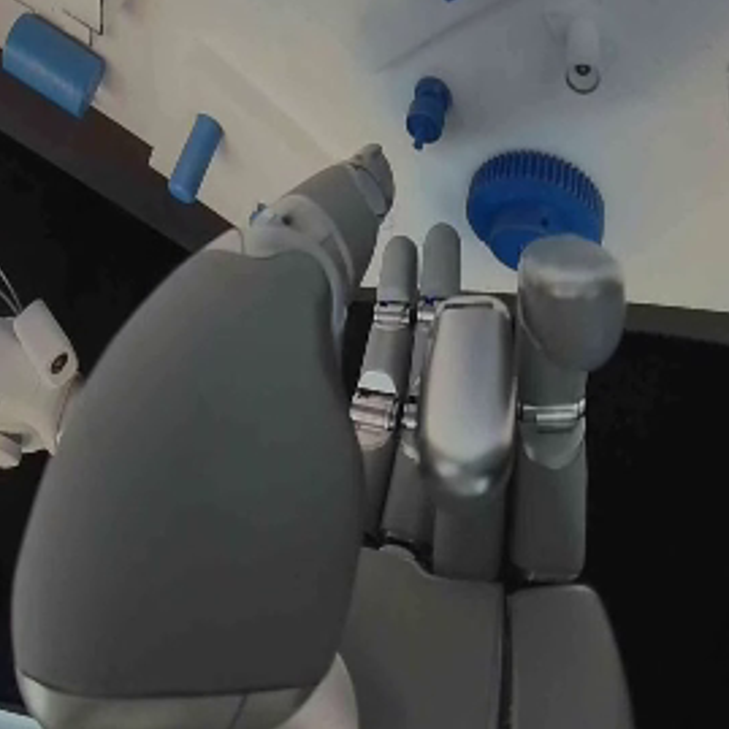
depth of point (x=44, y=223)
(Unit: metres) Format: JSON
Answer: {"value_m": 0.488}
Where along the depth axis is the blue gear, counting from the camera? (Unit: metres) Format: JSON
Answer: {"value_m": 0.129}
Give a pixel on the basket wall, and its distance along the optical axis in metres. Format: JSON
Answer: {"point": null, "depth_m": null}
